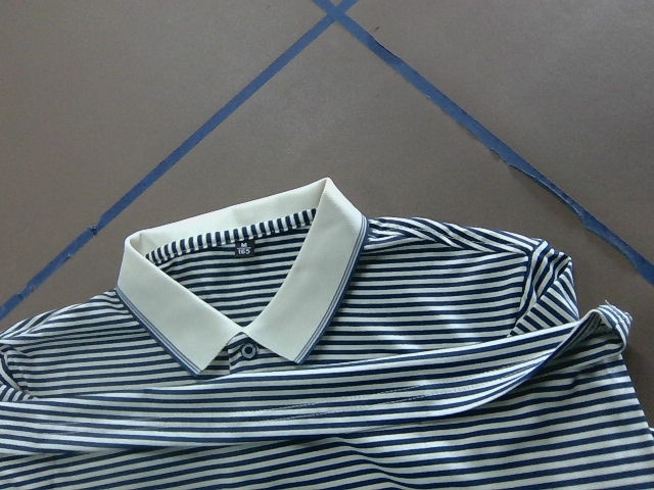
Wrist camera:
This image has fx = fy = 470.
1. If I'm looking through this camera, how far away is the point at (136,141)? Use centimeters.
39.6cm
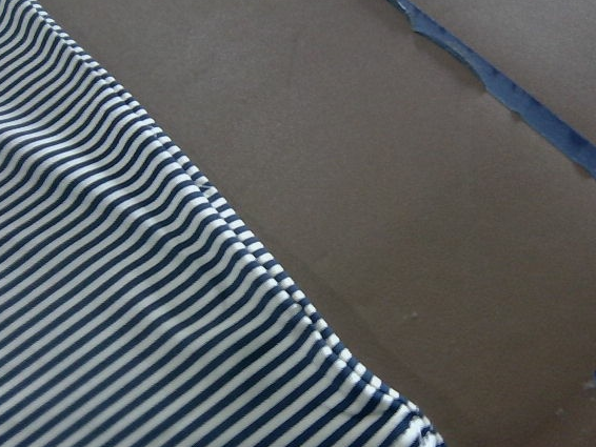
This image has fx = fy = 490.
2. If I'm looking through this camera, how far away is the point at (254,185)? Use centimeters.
19.6cm
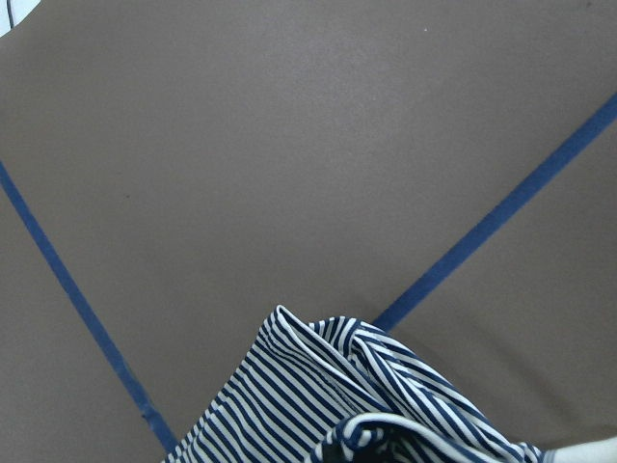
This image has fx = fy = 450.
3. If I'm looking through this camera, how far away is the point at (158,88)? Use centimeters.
33.4cm
